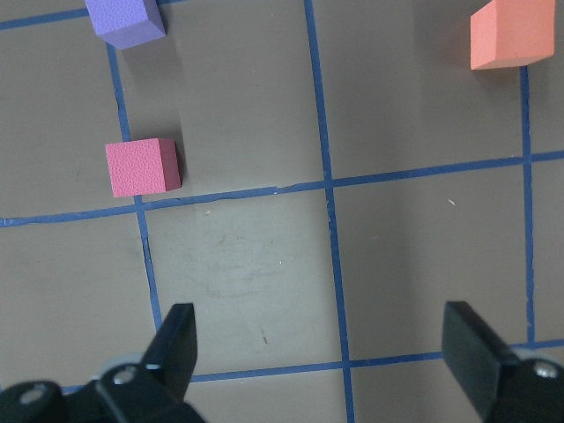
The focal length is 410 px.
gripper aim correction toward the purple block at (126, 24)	18.7 centimeters left and 17.2 centimeters up
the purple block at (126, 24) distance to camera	42.6 centimeters
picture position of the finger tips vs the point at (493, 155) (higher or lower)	lower
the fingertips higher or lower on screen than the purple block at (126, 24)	lower
